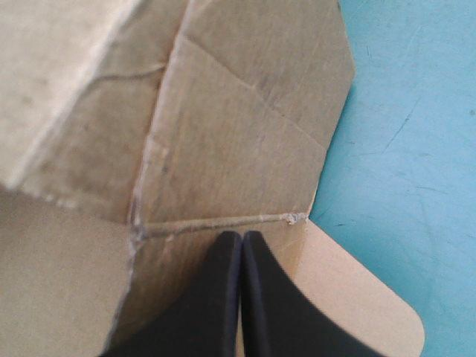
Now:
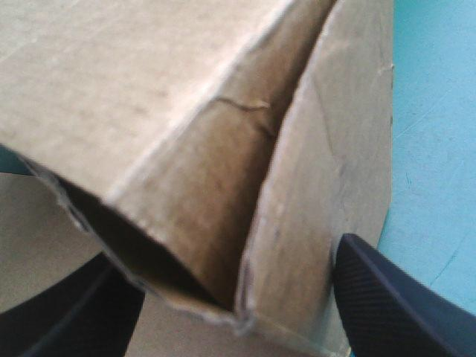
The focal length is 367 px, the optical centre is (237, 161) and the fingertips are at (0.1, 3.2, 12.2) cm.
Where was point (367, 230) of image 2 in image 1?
[318, 113]
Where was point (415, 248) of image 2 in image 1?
[372, 117]
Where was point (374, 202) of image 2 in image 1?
[325, 87]
